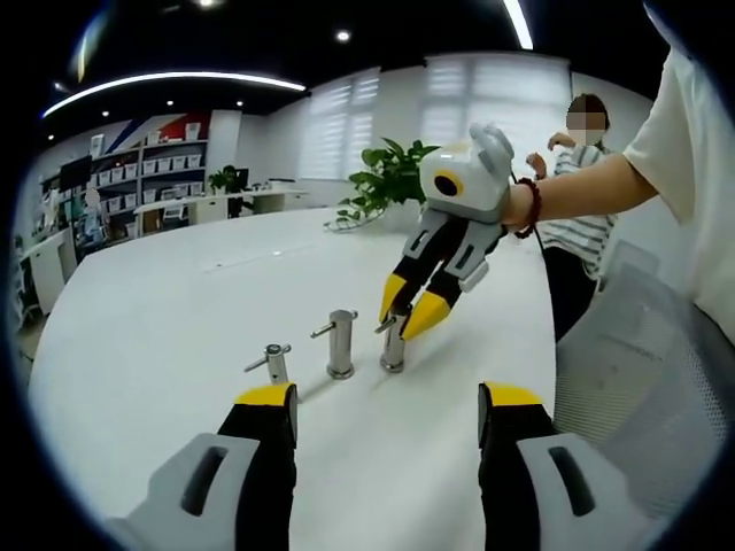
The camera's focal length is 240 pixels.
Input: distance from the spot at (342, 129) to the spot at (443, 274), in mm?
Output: 3751 millimetres
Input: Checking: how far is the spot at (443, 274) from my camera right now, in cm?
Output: 20.6 centimetres
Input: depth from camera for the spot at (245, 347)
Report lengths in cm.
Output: 23.3 centimetres
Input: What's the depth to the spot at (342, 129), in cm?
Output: 311.9 centimetres
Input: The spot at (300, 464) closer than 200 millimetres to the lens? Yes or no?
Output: yes
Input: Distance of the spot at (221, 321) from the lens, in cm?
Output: 26.4 centimetres
